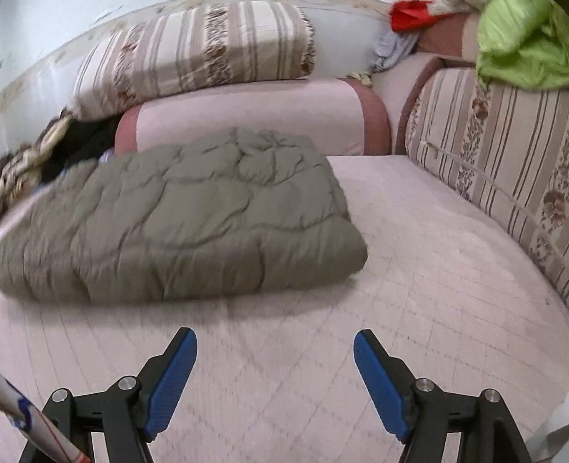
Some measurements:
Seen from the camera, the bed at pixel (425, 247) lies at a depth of 337 mm.
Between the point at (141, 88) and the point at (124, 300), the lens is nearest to the point at (124, 300).
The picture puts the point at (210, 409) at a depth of 159 mm.
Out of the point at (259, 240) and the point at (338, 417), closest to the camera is the point at (338, 417).
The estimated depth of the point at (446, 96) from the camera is 506 mm.
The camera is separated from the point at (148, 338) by 212 mm.
